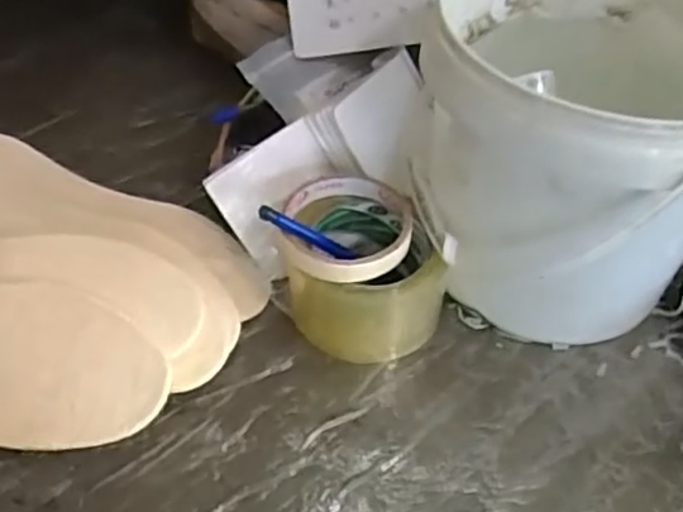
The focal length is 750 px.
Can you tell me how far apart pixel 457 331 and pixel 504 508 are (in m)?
0.13

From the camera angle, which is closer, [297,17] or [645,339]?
[645,339]

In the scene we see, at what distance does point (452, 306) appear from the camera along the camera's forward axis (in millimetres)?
529

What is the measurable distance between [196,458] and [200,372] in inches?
2.02

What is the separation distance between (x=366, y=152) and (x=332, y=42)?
0.303 ft

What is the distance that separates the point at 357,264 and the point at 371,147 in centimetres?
12.5

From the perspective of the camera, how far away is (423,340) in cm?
50.2

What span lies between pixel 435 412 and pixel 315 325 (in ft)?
0.31

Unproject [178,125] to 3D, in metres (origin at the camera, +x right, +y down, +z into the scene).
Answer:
(-0.143, -0.115, 0.668)

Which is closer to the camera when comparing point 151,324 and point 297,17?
point 151,324

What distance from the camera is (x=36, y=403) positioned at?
44.0 centimetres

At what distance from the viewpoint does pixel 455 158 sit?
451 mm

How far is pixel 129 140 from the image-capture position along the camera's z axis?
0.65 m

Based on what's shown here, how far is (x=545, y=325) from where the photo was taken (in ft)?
1.62

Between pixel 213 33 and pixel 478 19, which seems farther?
pixel 213 33

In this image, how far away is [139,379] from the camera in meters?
0.44

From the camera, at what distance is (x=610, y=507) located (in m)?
0.43

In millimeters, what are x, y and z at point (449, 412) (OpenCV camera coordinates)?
(68, 98, 470)

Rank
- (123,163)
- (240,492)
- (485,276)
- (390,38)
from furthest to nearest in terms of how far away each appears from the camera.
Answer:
(123,163) > (390,38) > (485,276) > (240,492)

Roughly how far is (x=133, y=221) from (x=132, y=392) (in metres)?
0.14

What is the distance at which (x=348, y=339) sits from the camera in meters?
0.49

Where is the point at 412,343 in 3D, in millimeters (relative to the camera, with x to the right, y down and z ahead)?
(48, 58, 500)

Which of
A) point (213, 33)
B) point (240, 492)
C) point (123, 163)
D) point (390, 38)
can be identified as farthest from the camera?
point (213, 33)
